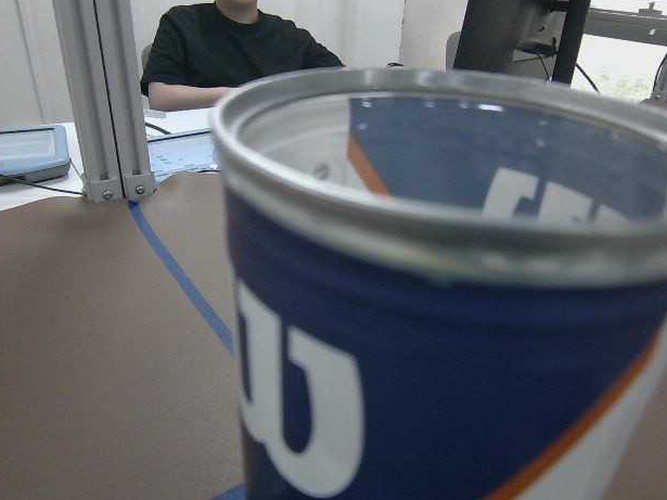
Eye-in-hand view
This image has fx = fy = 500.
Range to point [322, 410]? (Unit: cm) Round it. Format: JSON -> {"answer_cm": 13}
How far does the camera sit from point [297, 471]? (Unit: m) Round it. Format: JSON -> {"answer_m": 0.14}
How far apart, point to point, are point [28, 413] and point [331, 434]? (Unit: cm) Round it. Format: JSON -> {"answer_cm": 24}
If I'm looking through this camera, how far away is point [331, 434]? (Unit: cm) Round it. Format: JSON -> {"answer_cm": 13}
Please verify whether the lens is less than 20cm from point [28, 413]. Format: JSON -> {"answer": false}
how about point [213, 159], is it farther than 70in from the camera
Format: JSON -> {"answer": false}
